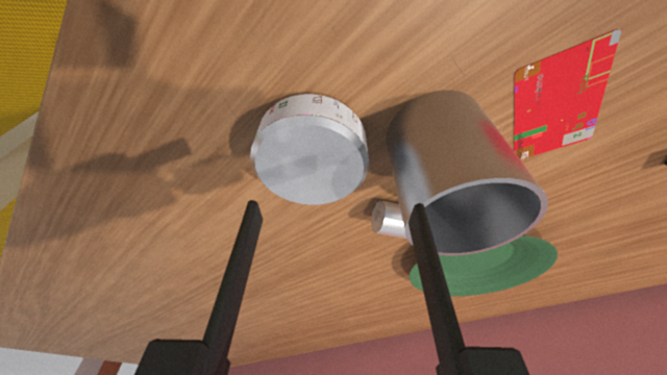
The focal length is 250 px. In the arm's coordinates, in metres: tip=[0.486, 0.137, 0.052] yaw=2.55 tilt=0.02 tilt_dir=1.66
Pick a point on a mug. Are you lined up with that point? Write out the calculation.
Mug: pixel (454, 157)
Where the gripper would land: (335, 136)
Gap right in the image ≈ 0.061 m
Gap up in the image ≈ 0.010 m (measured parallel to the ground, though from here the point appears below the landing spot)
Image right, in the arm's axes = (cos(yaw), sin(yaw)) = (cos(2.55), sin(2.55)) = (-0.830, 0.558)
Image up, in the arm's axes = (-sin(yaw), cos(yaw)) = (-0.558, -0.830)
Move = gap right * image right + gap up * image up = 0.061 * (-0.830, 0.558) + 0.010 * (-0.558, -0.830) = (-0.056, 0.026) m
Goal = tip + move = (0.486, 0.137) + (-0.056, 0.026) = (0.430, 0.163) m
Length of the move = sqrt((-0.056)^2 + 0.026^2) = 0.062 m
Lined up (within 0.02 m)? 0.062 >= 0.02, so no
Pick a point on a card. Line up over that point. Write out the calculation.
Card: pixel (562, 96)
Where the gripper would land: (335, 136)
Gap right in the image ≈ 0.155 m
Gap up in the image ≈ 0.009 m
Image right, in the arm's axes = (cos(yaw), sin(yaw)) = (cos(2.55), sin(2.55)) = (-0.830, 0.558)
Image up, in the arm's axes = (-sin(yaw), cos(yaw)) = (-0.558, -0.830)
Move = gap right * image right + gap up * image up = 0.155 * (-0.830, 0.558) + 0.009 * (-0.558, -0.830) = (-0.134, 0.079) m
Goal = tip + move = (0.486, 0.137) + (-0.134, 0.079) = (0.352, 0.216) m
Length of the move = sqrt((-0.134)^2 + 0.079^2) = 0.156 m
Already lined up (within 0.02 m)? 0.156 >= 0.02, so no
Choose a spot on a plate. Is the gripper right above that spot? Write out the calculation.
Plate: pixel (494, 267)
Where the gripper would land: (335, 136)
Gap right in the image ≈ 0.224 m
Gap up in the image ≈ -0.242 m
Image right, in the arm's axes = (cos(yaw), sin(yaw)) = (cos(2.55), sin(2.55)) = (-0.830, 0.558)
Image up, in the arm's axes = (-sin(yaw), cos(yaw)) = (-0.558, -0.830)
Move = gap right * image right + gap up * image up = 0.224 * (-0.830, 0.558) + (-0.242) * (-0.558, -0.830) = (-0.051, 0.326) m
Goal = tip + move = (0.486, 0.137) + (-0.051, 0.326) = (0.435, 0.463) m
Length of the move = sqrt((-0.051)^2 + 0.326^2) = 0.330 m
Lined up (within 0.02 m)? 0.330 >= 0.02, so no
